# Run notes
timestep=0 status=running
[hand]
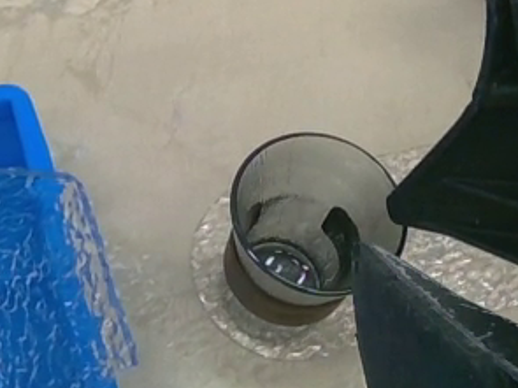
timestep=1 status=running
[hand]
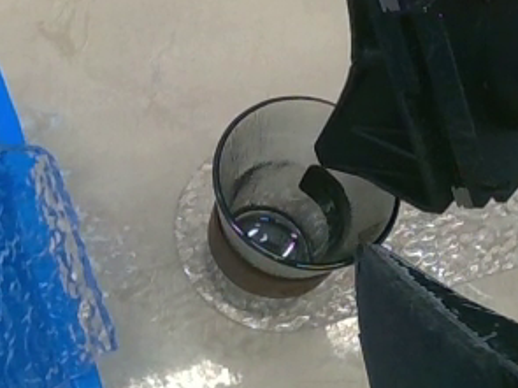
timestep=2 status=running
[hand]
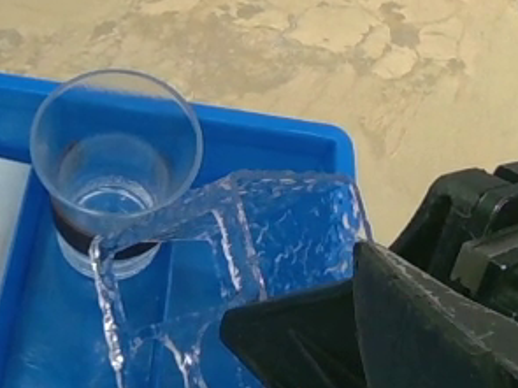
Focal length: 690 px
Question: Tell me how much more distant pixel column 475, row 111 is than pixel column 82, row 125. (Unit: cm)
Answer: 17.0cm.

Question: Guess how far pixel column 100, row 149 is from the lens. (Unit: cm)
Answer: 37.7cm.

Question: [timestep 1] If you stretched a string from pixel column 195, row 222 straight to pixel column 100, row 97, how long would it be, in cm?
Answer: 10.2cm.

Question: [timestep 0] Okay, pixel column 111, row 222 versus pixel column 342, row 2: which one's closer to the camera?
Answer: Pixel column 111, row 222.

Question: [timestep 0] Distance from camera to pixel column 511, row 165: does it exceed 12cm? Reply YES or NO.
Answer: YES.

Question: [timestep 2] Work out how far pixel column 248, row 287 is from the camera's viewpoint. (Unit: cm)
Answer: 25.7cm.

